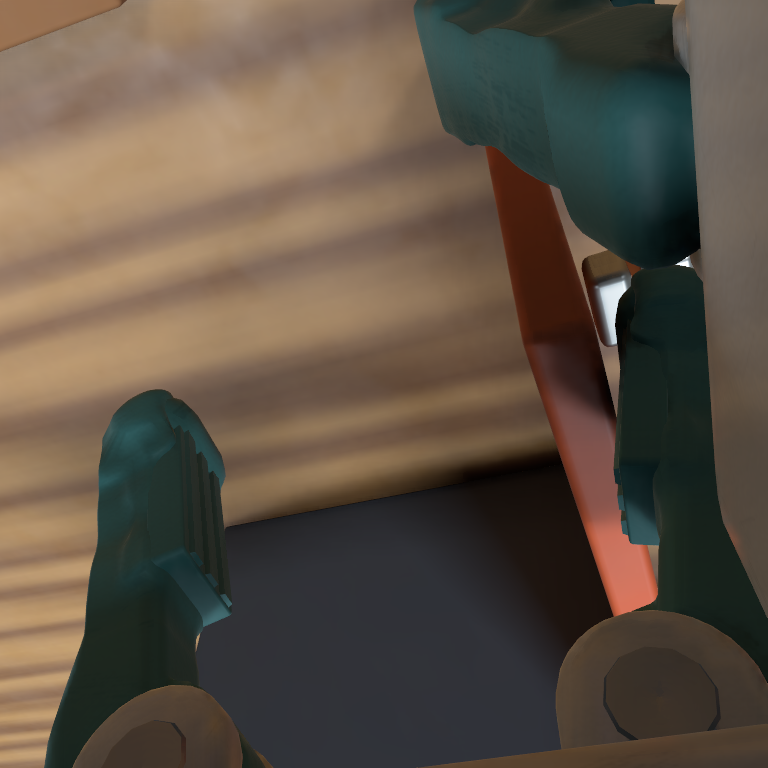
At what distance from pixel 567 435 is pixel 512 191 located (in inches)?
1.83

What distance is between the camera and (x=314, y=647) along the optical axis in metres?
0.337

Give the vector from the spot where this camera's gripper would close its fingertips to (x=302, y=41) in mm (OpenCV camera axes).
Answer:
(-30, -113, 108)

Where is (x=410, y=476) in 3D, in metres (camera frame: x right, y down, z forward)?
(0.015, 0.051, 0.380)

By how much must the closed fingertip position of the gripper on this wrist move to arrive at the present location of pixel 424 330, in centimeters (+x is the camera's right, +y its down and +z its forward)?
(1.5, -2.3, 18.9)

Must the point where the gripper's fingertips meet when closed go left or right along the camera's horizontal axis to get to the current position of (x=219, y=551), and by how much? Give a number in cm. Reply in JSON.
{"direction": "left", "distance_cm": 2.9}

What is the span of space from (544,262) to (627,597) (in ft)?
0.241

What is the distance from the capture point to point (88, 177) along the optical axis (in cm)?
26.6

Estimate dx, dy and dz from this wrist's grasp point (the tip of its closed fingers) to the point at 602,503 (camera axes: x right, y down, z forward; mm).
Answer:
(34, 21, -4)

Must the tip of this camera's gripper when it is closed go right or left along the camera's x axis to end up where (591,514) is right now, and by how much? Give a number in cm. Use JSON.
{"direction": "right", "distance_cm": 3.3}

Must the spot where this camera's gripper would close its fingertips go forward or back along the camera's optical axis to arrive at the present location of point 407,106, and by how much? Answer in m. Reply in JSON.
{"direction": "forward", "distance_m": 0.122}

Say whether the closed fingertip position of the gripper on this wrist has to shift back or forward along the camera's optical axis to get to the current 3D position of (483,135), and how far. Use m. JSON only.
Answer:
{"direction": "back", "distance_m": 0.041}

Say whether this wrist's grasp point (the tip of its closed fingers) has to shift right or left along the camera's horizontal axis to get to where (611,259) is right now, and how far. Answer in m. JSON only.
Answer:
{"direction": "right", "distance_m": 0.040}

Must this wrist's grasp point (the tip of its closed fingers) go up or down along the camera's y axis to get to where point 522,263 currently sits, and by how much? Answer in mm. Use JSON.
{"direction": "up", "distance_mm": 18}

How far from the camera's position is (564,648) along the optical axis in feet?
0.977

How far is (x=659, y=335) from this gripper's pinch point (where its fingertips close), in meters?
0.044

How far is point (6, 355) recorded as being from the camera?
0.329 meters

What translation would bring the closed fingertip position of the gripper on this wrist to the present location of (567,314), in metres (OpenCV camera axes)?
(0.022, -0.009, -0.027)

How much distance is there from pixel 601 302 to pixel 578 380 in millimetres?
38

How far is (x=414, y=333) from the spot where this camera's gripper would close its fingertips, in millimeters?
192
